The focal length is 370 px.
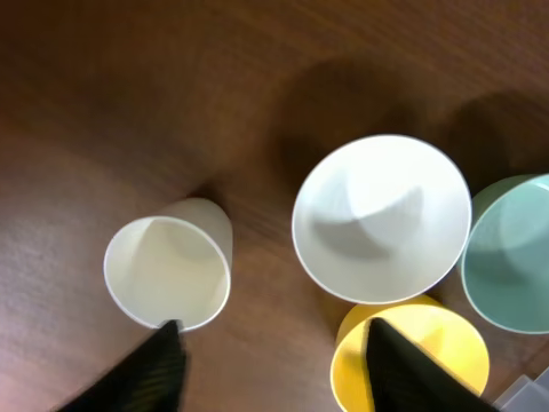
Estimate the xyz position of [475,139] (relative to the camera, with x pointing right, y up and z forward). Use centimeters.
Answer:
(15.1, 5.1, 27.7)

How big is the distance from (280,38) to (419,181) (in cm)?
14.7

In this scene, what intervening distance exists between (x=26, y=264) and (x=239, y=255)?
0.611ft

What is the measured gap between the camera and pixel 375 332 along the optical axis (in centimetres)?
8.6

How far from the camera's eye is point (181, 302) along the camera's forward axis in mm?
260

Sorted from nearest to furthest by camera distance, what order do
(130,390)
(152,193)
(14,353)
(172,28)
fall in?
(130,390) < (172,28) < (152,193) < (14,353)

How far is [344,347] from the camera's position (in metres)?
0.32

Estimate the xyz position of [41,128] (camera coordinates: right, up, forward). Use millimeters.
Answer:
(-182, 60, 290)

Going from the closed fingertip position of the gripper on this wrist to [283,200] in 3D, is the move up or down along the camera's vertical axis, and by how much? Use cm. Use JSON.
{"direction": "up", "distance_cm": 3.8}

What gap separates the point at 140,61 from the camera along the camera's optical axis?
273mm

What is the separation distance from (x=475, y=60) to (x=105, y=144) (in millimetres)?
283

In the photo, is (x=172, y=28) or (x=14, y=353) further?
(x=14, y=353)

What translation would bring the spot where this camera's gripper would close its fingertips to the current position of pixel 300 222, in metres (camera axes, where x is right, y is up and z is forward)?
(0.018, 0.022, 0.171)

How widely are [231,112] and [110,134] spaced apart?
96 millimetres

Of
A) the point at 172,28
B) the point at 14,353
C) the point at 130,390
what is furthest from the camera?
the point at 14,353

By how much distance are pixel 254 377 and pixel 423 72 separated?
0.966 feet

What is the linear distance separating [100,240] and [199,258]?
8.5 cm

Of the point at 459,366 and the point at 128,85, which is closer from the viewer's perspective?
the point at 128,85

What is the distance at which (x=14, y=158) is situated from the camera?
0.975 ft

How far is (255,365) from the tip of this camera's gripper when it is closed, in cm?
26.9

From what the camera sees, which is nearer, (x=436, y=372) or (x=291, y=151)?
(x=436, y=372)

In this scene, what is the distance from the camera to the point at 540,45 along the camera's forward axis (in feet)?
0.85

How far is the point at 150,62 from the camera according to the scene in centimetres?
27.3

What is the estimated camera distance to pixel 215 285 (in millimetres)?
267

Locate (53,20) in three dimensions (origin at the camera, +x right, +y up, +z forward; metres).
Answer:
(-0.160, 0.134, 0.268)

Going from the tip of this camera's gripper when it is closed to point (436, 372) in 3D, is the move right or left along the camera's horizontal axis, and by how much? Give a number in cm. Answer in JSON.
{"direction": "right", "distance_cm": 2.9}

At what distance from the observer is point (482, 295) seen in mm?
283
